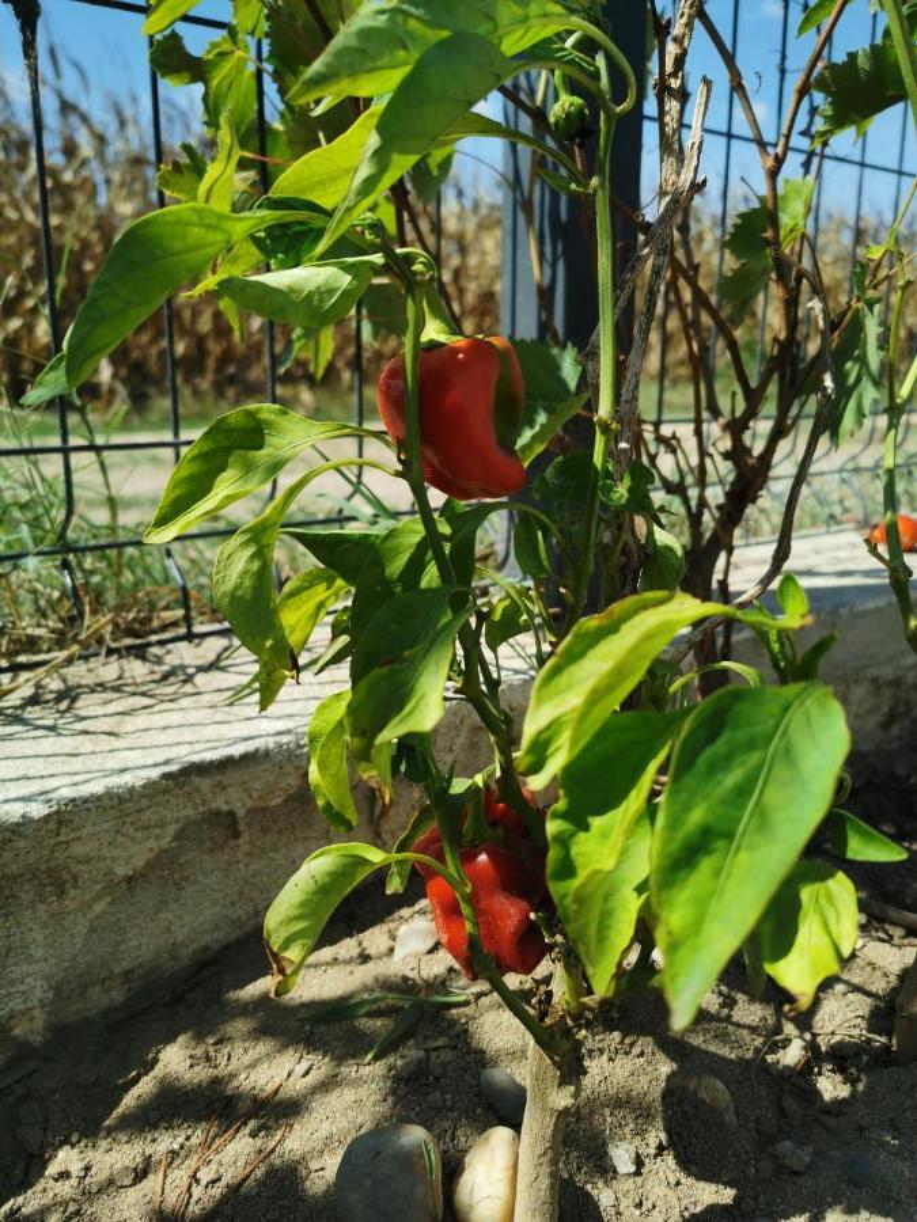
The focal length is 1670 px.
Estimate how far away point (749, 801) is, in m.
0.521
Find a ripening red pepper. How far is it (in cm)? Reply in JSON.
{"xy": [491, 894], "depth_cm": 74.7}
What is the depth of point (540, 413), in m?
0.759
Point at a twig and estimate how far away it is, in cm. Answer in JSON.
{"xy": [659, 264], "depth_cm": 72.6}
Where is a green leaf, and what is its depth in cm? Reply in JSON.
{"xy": [736, 822], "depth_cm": 51.9}
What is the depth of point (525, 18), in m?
0.576
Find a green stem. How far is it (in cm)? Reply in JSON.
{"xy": [603, 353], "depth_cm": 66.8}
